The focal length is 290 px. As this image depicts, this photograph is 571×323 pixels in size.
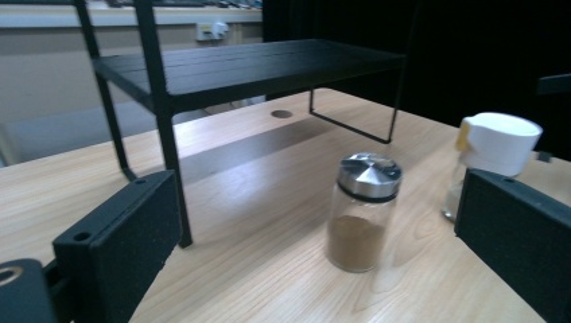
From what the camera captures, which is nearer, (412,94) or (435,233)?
(435,233)

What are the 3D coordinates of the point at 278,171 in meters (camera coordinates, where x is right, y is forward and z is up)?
(-0.014, 0.545, -0.018)

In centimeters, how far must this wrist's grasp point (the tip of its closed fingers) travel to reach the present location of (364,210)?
20.9

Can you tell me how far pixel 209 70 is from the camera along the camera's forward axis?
1.162 feet

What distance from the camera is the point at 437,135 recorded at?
75.6cm

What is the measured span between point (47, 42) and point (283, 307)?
1610mm

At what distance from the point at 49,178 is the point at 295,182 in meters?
0.408

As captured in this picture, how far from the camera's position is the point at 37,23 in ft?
4.005

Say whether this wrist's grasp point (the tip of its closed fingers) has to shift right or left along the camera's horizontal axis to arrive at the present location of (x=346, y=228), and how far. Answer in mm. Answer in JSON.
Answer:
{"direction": "right", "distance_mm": 57}

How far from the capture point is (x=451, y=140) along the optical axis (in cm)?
72.5

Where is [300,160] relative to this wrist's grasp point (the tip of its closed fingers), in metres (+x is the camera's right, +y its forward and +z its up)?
(0.021, 0.476, 0.010)

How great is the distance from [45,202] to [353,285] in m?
0.445

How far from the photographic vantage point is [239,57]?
0.443 meters

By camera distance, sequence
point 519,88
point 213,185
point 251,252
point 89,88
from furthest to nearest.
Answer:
1. point 89,88
2. point 519,88
3. point 213,185
4. point 251,252

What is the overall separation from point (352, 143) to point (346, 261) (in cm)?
38.4

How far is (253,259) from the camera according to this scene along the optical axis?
35.7 cm

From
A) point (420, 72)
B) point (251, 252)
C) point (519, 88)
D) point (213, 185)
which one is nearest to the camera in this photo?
point (251, 252)

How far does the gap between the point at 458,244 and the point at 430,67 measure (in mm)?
855

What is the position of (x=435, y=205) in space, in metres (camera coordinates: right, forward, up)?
(0.246, 0.477, -0.071)

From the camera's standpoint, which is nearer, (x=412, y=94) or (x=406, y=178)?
(x=406, y=178)

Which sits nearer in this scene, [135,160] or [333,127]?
[135,160]

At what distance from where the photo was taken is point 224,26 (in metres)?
1.623

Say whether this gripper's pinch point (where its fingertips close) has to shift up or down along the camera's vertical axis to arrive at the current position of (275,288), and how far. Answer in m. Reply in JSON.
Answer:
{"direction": "down", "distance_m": 0.132}

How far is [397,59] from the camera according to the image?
0.544m

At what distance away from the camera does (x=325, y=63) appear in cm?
42.8

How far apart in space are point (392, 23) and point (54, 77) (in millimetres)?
1553

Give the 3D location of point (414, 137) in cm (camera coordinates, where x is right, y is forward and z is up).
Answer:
(32.1, 72.8, 6.0)
